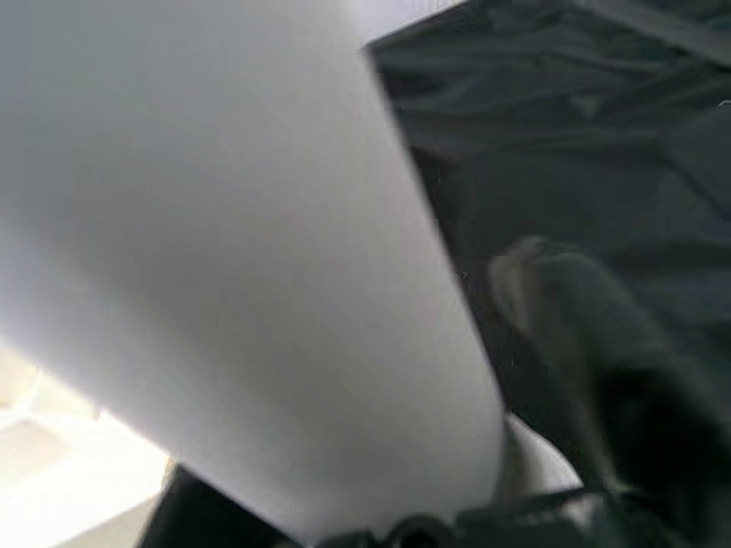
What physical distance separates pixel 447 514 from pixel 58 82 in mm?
71

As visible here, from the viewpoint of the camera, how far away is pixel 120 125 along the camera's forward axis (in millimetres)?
44

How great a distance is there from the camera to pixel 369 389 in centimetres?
5.9

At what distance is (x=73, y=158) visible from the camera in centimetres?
4.3

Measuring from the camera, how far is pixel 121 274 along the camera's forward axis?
0.048 metres

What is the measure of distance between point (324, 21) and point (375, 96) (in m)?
0.010

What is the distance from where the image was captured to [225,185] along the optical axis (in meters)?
0.049

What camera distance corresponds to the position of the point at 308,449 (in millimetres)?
62

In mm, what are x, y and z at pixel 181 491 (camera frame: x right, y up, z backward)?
(-27, -33, -67)

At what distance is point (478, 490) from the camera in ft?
0.225

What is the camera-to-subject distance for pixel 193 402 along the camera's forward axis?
5.7cm

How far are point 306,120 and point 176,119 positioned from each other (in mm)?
13

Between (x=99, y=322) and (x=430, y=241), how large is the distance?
4.1 cm

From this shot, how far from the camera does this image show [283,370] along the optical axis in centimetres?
5.6

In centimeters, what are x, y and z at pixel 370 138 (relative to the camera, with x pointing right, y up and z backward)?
(0.0, 1.5, -5.4)

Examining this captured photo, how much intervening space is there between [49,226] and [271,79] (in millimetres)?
26

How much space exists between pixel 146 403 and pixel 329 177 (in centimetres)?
3.6

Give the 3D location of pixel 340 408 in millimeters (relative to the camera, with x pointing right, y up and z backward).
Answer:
(-3, -18, -59)
